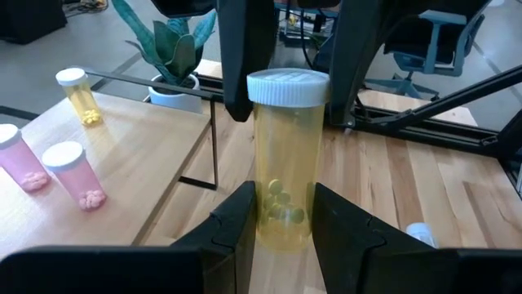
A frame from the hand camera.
Trading the positions of the white cap @ [281, 86] and the pink medicine bottle @ [64, 158], which of them, the pink medicine bottle @ [64, 158] or the white cap @ [281, 86], moves to the right? Answer: the pink medicine bottle
With 12 o'clock as straight ahead, which is closer to the direction of the yellow medicine bottle @ [71, 77] for a viewer at the camera looking where it looks: 3 o'clock or 9 o'clock? Answer: 9 o'clock
If someone named the wrong side of the yellow medicine bottle @ [71, 77] for the white cap @ [281, 86] from the camera's view, which side would a correction say: left or right? Answer: right
